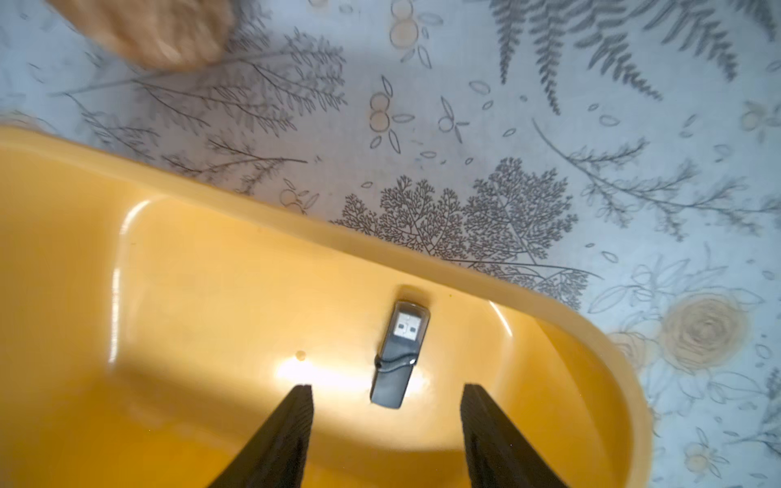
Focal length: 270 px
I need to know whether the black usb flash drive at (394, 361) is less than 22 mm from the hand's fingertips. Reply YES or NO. NO.
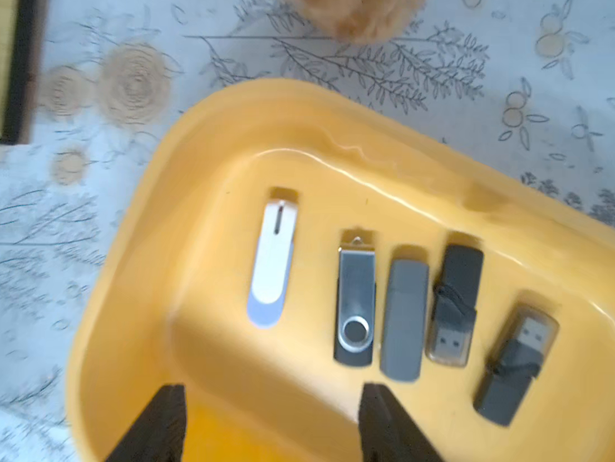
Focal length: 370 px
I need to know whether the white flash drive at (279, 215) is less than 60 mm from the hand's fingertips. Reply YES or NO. NO.
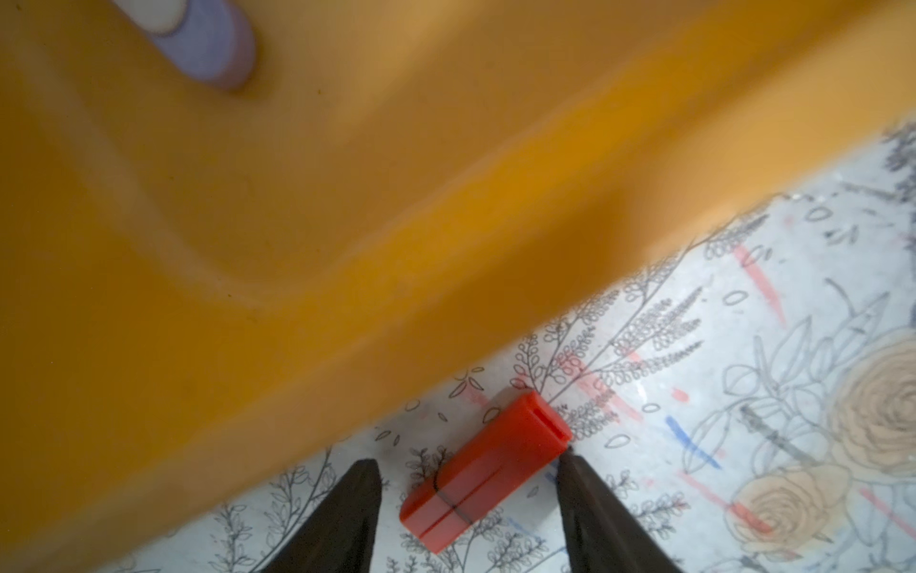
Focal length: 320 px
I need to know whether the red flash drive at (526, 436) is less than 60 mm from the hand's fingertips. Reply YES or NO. YES.
